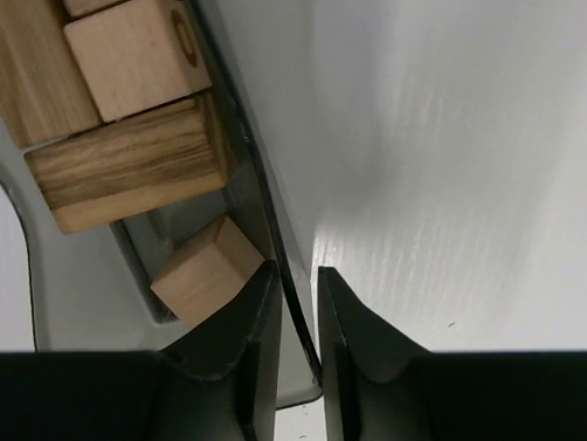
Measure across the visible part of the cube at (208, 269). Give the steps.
True size ≈ 3.7 cm
Endpoints: (169, 307), (244, 237)
Size in pixels = sqrt((244 - 169)^2 + (307 - 237)^2) = 103 px
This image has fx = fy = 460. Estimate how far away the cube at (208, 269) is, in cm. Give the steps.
Distance from the camera = focal length * true size / size in pixels = 460 * 3.7 / 103 = 16.5 cm
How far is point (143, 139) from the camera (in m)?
0.12
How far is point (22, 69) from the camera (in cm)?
12.2
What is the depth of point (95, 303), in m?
0.20
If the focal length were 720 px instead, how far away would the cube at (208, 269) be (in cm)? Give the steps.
Distance from the camera = focal length * true size / size in pixels = 720 * 3.7 / 103 = 25.9 cm
